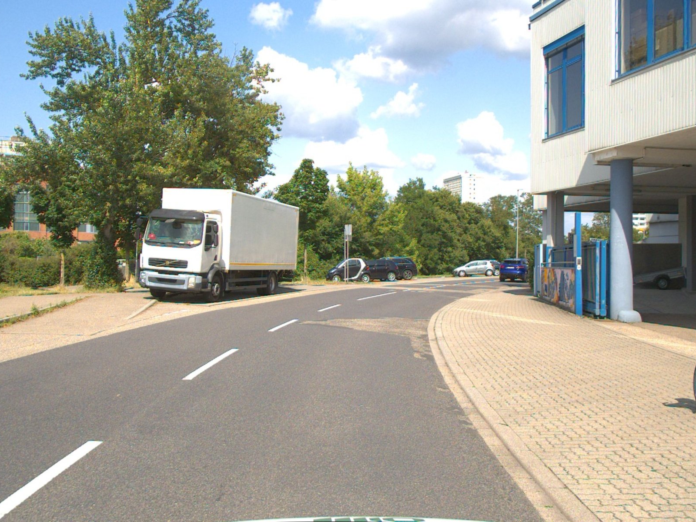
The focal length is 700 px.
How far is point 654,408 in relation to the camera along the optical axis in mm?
7674

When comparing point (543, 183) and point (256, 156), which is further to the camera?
point (256, 156)

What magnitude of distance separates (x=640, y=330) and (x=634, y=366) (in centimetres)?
600

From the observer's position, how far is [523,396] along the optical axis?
27.3ft

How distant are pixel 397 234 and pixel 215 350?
55827mm

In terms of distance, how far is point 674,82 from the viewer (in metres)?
16.0

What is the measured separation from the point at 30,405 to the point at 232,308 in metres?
14.3

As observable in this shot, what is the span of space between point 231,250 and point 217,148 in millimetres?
9007

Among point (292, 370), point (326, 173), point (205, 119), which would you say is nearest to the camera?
point (292, 370)

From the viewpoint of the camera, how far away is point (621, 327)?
667 inches

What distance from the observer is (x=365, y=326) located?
54.5ft

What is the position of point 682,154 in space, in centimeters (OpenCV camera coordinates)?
(879, -267, 1866)

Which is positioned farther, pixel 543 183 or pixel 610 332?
pixel 543 183

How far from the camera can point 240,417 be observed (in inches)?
260

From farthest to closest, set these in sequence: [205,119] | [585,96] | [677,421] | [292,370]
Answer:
[205,119] > [585,96] > [292,370] > [677,421]

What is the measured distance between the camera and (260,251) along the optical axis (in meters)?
25.7

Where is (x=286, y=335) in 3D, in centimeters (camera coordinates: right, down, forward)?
(-125, 143, 1418)

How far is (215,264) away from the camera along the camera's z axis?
2278 cm

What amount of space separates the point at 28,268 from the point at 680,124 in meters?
41.9

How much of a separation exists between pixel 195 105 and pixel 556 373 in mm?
19892

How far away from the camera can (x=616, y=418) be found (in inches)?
283

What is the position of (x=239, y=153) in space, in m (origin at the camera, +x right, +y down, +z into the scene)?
(-4.46, -4.18, 28.60)
